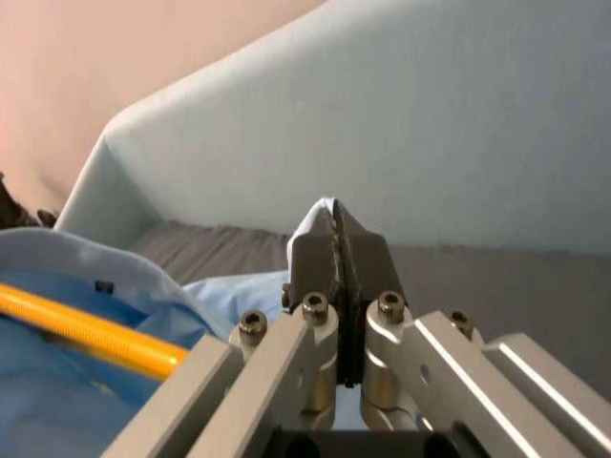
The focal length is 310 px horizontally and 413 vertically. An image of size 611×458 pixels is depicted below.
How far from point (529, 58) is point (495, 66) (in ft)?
0.130

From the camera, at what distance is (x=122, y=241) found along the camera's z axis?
4.111ft

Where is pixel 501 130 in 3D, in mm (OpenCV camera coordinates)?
(305, -114, 475)

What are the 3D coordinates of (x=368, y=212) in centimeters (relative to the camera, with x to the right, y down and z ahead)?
(14.9, -2.9, 70.9)

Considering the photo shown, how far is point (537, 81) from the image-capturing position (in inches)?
16.55

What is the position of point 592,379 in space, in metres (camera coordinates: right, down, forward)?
(0.379, 0.147, 0.405)

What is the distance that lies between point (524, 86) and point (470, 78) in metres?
0.070

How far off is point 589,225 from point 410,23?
1.185ft

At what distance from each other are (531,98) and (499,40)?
7.7 centimetres

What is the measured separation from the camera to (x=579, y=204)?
0.470 metres

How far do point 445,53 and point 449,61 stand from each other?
1.1 centimetres

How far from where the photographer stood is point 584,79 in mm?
394

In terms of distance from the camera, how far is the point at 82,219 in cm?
116.8

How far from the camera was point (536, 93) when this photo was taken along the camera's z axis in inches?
16.84

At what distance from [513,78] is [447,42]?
0.098 meters

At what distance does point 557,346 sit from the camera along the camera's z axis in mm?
445

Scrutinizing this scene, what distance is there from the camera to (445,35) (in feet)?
1.478

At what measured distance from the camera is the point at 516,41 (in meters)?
0.410
